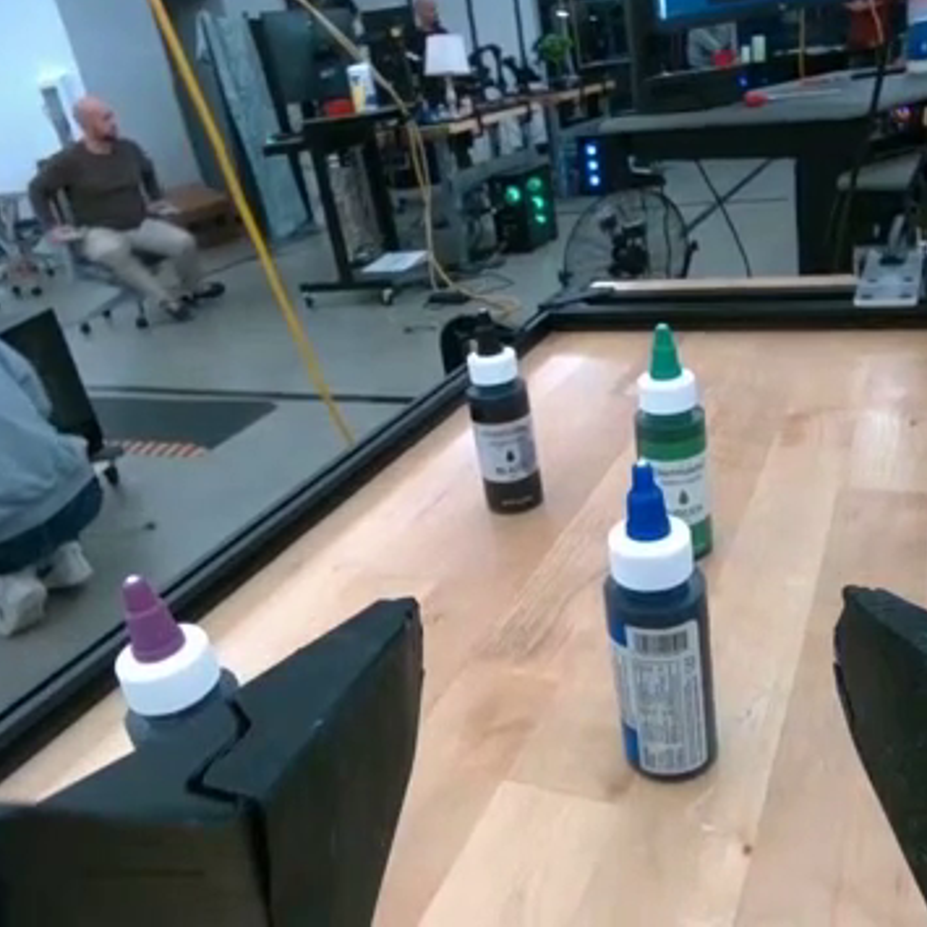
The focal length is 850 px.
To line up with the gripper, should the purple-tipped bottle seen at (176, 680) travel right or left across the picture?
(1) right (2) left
1
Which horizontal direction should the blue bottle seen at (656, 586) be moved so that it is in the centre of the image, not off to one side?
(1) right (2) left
2
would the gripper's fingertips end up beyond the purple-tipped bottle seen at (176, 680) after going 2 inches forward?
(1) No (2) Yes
1
